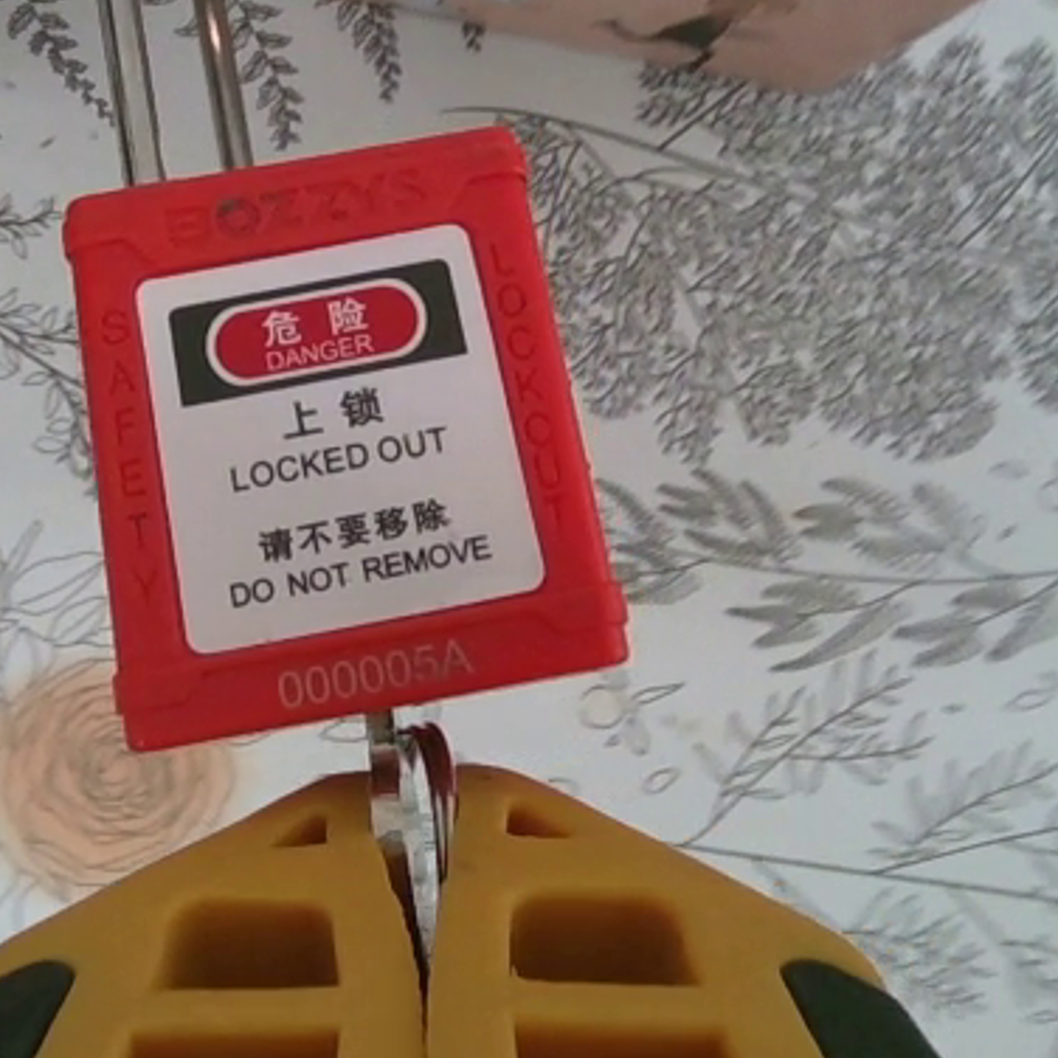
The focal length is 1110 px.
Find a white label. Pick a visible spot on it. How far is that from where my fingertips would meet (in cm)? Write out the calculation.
Where the fingertips would meet: at (423, 837), depth ≈ 9.4 cm
White label: at (336, 429), depth ≈ 8.5 cm
Ahead = object depth − fingertip depth = 8.5 − 9.4 = -0.9 cm
Right of the fingertips ≈ -0.7 cm
Down from the fingertips ≈ -3.5 cm
Total distance = √(ahead² + right² + down²) = √((-0.9)² + (-0.7)² + (-3.5)²) = 3.7 cm
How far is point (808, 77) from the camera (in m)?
0.194
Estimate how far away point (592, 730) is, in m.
0.198
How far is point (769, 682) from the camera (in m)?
0.203
